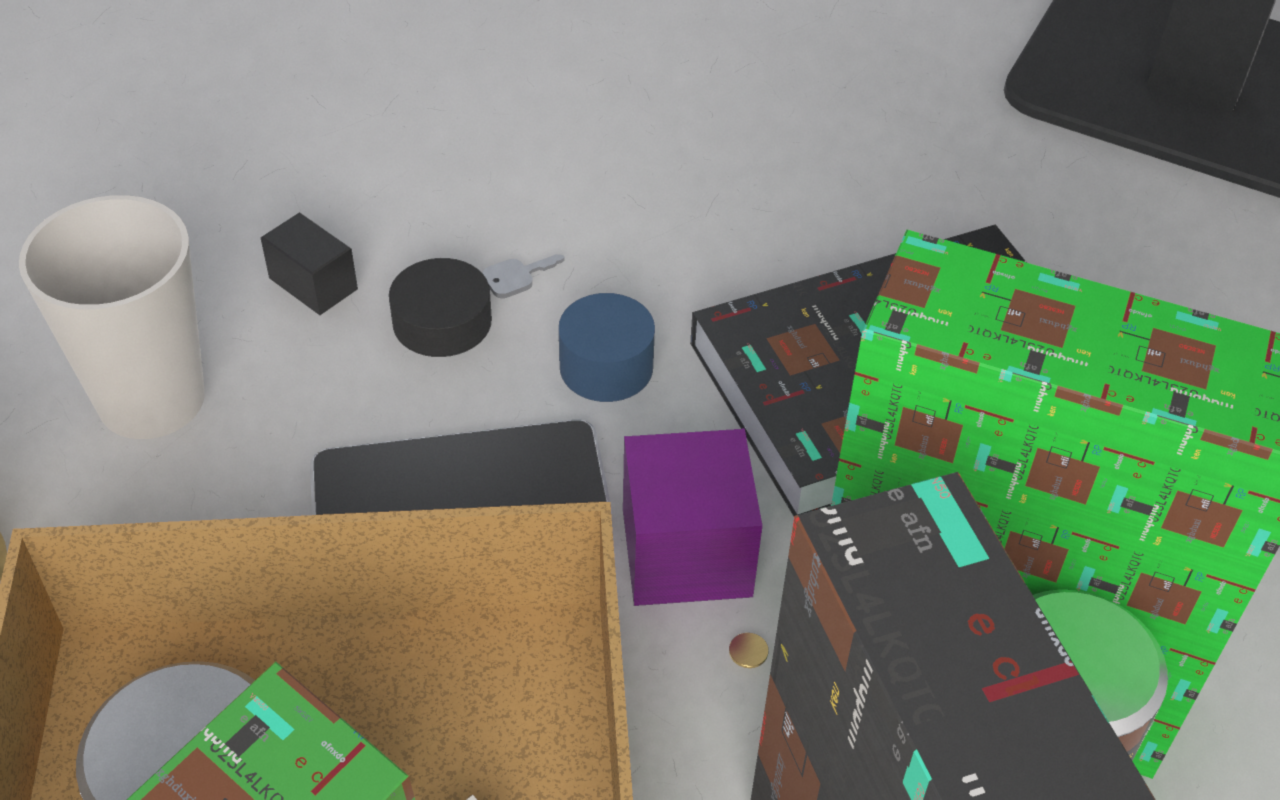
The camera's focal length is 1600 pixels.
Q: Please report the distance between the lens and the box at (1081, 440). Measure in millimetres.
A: 578
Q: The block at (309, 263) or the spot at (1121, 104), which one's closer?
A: block at (309, 263)
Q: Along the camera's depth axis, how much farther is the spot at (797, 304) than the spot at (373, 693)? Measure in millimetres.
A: 136
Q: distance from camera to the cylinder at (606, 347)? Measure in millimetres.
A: 834
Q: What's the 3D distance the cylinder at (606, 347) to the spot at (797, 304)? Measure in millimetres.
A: 110
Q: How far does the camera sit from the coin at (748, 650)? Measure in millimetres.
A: 748
